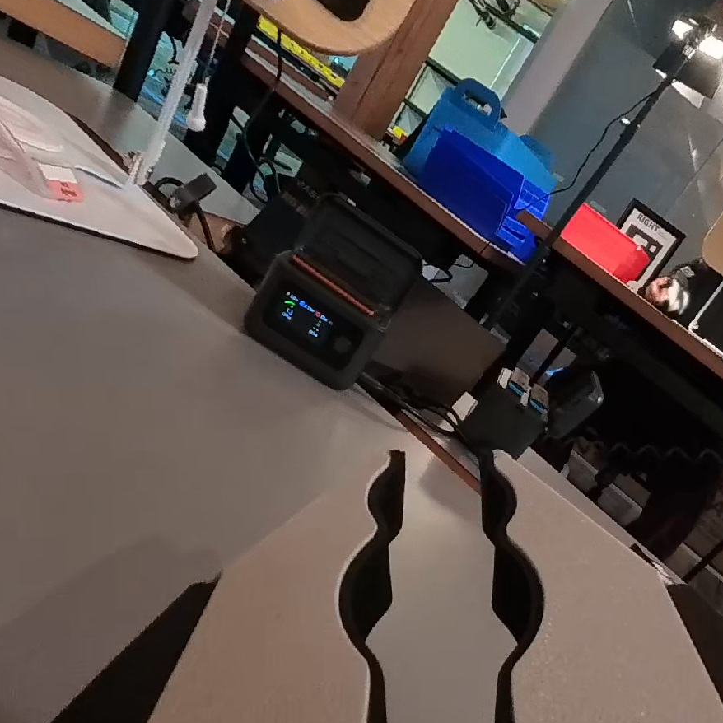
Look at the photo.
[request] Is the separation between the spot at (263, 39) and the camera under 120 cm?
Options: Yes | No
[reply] No
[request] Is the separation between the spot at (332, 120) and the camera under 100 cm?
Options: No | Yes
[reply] No
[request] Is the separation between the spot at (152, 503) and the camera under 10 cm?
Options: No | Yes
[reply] No
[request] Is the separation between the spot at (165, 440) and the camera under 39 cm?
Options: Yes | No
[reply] Yes
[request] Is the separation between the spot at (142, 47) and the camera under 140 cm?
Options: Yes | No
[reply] Yes
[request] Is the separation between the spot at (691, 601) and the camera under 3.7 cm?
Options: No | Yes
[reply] No
